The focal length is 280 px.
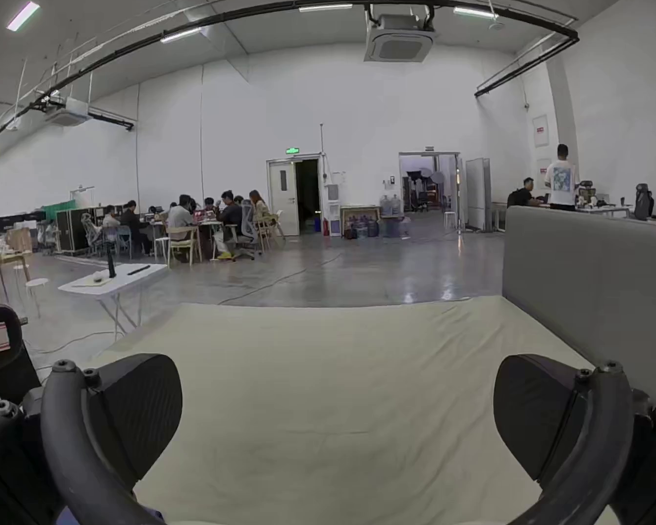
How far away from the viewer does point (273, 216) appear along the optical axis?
20.050 feet

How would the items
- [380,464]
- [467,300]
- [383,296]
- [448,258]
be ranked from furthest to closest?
1. [448,258]
2. [383,296]
3. [467,300]
4. [380,464]

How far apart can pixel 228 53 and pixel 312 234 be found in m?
5.075

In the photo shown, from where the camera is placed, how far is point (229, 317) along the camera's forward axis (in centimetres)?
143.2

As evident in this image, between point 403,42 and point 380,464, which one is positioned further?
point 403,42

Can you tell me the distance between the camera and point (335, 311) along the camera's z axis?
4.797 feet

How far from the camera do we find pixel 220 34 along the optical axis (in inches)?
171.90

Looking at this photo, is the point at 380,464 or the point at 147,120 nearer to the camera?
the point at 380,464

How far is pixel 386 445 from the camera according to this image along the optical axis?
0.606 meters

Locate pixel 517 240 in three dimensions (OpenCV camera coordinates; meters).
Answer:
(0.937, -0.081, 1.170)

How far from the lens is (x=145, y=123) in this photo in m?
6.581

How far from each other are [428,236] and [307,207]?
3.457 meters

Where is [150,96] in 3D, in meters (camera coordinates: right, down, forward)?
(-5.560, -4.839, 6.358)

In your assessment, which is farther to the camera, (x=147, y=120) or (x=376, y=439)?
(x=147, y=120)

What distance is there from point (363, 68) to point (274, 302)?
6485mm

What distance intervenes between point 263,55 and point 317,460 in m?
8.326

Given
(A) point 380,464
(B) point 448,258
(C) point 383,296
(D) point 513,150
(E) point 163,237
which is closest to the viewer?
(A) point 380,464

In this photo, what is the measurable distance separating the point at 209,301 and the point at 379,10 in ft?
20.493

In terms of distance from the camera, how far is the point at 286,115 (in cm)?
647.1

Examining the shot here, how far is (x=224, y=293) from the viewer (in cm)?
318.6

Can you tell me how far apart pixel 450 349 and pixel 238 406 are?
77.9 cm

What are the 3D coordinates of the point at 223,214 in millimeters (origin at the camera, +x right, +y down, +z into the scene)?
(-1837, -799, 4619)

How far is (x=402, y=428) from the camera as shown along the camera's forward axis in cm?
65.7
